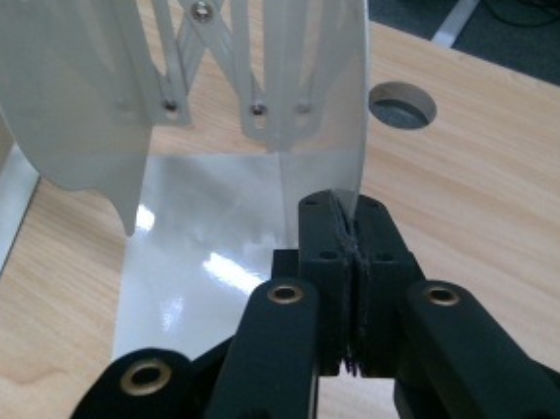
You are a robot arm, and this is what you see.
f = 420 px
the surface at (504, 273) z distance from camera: 9 inches
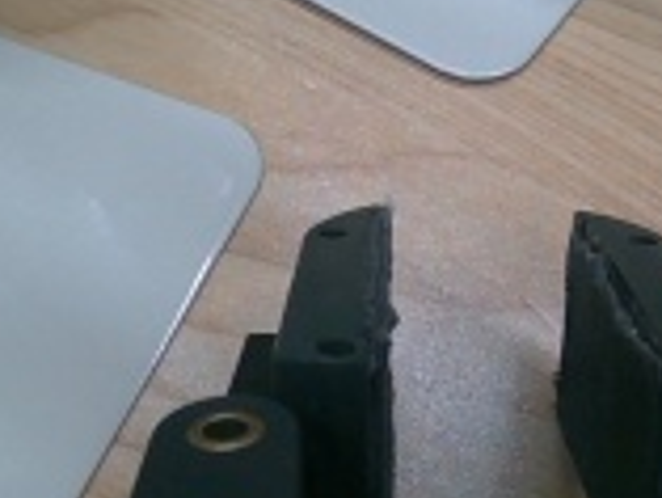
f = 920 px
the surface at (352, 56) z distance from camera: 5 inches
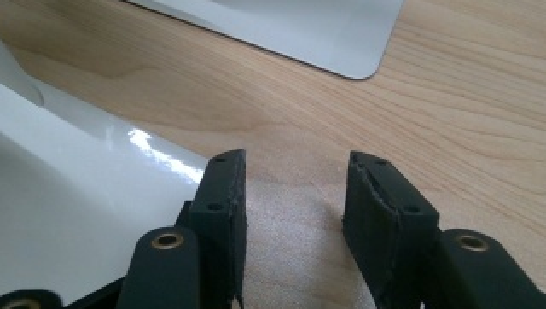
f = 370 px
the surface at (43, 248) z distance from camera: 4 inches
